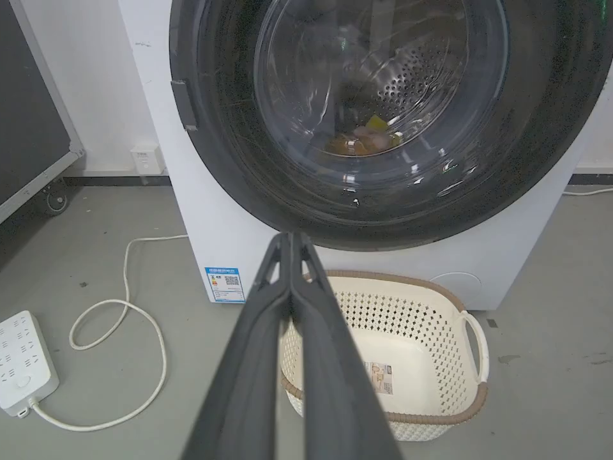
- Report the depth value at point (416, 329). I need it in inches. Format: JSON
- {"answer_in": 24.0}
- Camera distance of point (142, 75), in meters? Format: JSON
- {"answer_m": 0.389}
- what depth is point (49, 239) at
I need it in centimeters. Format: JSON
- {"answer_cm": 93.7}
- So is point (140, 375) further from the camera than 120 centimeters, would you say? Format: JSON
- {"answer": false}
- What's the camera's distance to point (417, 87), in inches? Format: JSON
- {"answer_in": 16.4}
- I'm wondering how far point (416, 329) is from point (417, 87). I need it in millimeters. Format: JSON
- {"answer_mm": 435}
